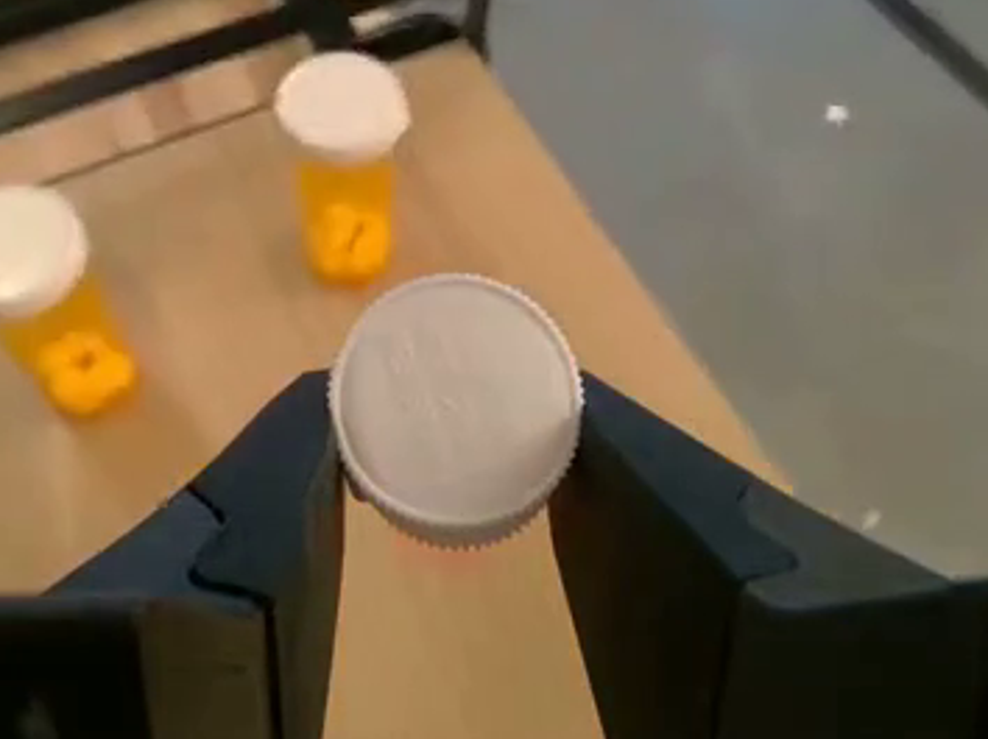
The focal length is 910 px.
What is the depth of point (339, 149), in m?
0.183
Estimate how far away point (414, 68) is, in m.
0.268
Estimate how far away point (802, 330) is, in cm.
132.5
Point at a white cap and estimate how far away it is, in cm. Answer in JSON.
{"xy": [453, 380], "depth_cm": 9.0}
